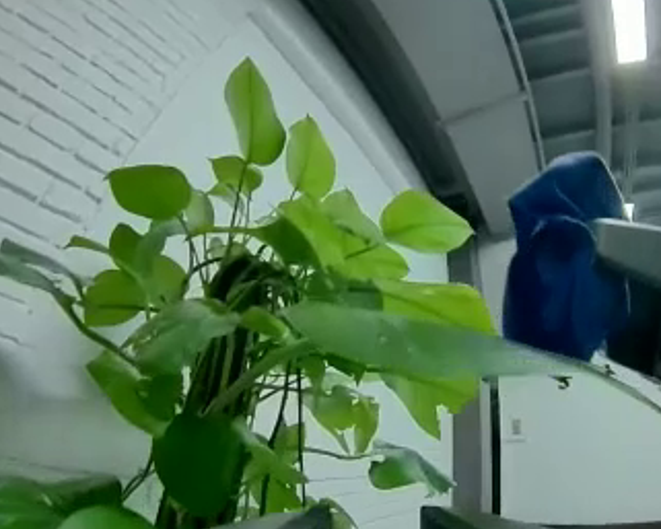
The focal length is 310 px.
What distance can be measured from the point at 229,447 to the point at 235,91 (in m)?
0.444

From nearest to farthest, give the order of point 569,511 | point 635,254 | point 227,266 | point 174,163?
point 635,254, point 227,266, point 174,163, point 569,511

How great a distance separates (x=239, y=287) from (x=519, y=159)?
2.295 m

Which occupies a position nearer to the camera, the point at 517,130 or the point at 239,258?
the point at 239,258

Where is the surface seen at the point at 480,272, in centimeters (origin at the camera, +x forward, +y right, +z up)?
(260.7, 132.1, -2.4)

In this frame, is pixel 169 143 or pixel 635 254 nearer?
pixel 635 254

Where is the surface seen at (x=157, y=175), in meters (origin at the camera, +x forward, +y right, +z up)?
(0.408, -0.227, 0.126)

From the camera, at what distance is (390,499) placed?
105.6 centimetres

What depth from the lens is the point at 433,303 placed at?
259 millimetres

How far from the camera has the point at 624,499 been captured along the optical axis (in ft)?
5.684

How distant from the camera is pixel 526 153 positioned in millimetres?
1963

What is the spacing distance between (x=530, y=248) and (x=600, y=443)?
3919 millimetres

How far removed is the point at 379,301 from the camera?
0.305m

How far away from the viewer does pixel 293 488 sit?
30.6cm

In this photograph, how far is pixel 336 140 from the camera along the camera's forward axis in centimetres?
154.6

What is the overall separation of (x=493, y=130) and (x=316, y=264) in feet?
6.872

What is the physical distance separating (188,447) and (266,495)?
0.610 feet

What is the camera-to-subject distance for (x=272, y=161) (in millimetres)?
487

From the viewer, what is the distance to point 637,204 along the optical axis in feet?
7.592

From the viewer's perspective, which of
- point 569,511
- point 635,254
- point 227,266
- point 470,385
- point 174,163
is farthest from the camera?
point 569,511

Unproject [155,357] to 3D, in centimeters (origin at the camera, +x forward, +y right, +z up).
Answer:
(17.0, -10.5, -4.9)

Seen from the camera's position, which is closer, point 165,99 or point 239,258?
point 239,258

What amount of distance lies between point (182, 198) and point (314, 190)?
194 mm
